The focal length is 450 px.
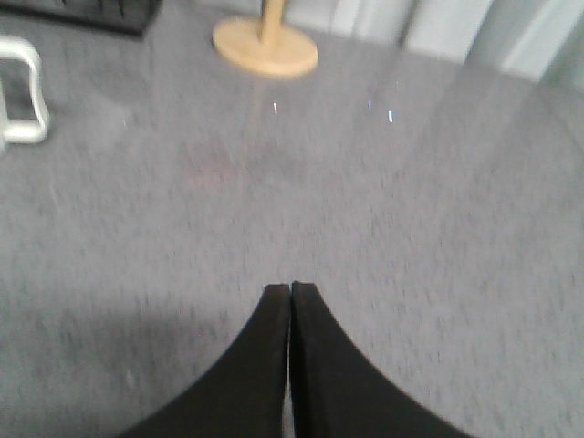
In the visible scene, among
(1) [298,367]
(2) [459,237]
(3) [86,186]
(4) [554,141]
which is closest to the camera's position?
(1) [298,367]

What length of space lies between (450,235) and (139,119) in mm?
291

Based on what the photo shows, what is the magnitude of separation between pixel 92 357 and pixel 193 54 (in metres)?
0.369

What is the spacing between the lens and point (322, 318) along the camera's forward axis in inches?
3.66

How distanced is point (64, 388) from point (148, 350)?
0.145 ft

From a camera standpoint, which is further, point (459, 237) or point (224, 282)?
point (459, 237)

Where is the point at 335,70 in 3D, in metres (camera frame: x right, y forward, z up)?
(0.058, 0.561, 0.171)

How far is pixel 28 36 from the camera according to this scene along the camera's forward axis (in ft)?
1.545

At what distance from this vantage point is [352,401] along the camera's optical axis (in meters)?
0.065

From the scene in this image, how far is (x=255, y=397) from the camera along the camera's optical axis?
65mm

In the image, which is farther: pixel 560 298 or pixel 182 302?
pixel 560 298

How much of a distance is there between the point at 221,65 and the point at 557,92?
50.4cm

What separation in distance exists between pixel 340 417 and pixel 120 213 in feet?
0.962

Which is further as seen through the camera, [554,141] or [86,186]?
[554,141]

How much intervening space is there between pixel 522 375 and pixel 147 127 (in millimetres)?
349

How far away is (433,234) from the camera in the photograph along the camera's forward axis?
38.1 centimetres

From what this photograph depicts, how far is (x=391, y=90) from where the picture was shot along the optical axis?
555 millimetres

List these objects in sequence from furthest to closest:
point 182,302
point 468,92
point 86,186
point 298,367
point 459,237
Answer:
1. point 468,92
2. point 459,237
3. point 86,186
4. point 182,302
5. point 298,367

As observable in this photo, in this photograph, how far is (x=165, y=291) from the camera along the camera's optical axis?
0.938 feet

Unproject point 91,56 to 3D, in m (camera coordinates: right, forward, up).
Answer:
(-0.202, 0.465, 0.156)

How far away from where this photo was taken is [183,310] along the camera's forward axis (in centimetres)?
27.9

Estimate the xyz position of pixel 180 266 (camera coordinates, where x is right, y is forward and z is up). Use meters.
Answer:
(-0.073, 0.302, -0.039)

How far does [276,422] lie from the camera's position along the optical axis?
5.9 centimetres
